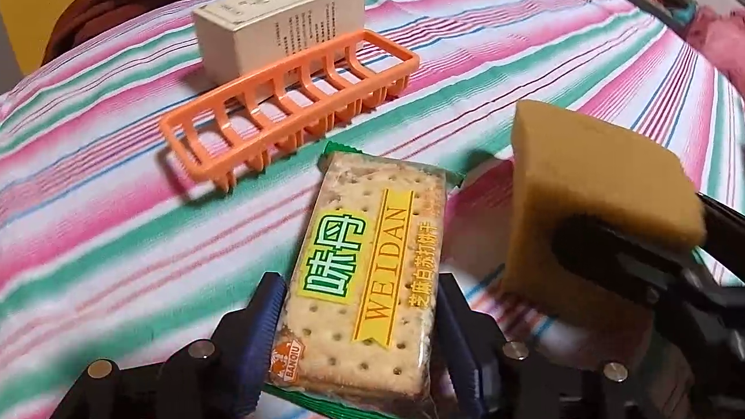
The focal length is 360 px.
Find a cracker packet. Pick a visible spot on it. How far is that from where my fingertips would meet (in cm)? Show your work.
Where the fingertips would meet: pixel (357, 278), depth ≈ 13.1 cm
Cracker packet: pixel (365, 280), depth ≈ 10.9 cm
Forward = object depth − fingertip depth = 10.9 − 13.1 = -2.2 cm
Right of the fingertips ≈ 0.3 cm
Down from the fingertips ≈ -0.5 cm
Total distance = √(forward² + right² + down²) = √((-2.2)² + 0.3² + (-0.5)²) = 2.3 cm
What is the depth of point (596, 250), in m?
0.083
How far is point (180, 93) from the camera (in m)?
0.198
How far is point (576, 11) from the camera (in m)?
0.336
